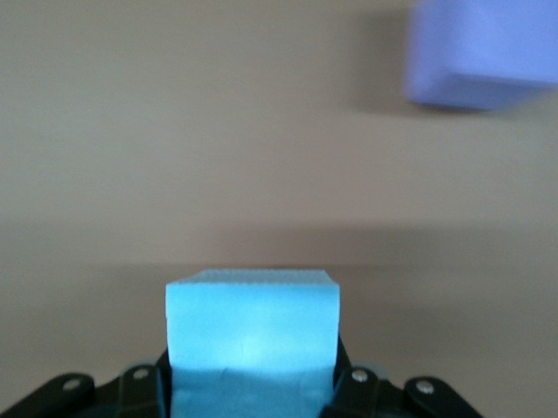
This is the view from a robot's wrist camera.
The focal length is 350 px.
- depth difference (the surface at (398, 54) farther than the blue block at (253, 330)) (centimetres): 10.5
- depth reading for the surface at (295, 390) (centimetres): 11.8
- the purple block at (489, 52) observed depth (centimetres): 16.5
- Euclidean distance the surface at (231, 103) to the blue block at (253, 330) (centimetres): 15.4
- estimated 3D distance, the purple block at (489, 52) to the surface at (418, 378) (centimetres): 15.1
